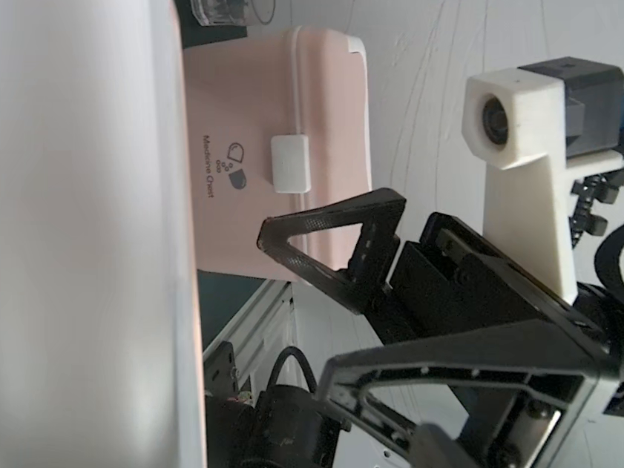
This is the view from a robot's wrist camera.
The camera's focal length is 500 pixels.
Question: Of the two, the spot at pixel (535,236) and the spot at pixel (464,16), which is closest to the camera?
Answer: the spot at pixel (535,236)

Question: Estimate how far from the lens the spot at pixel (288,462) is.
Answer: about 0.432 metres

Question: Along the viewing direction, how far away is the spot at pixel (63,62)?
Answer: about 0.052 metres

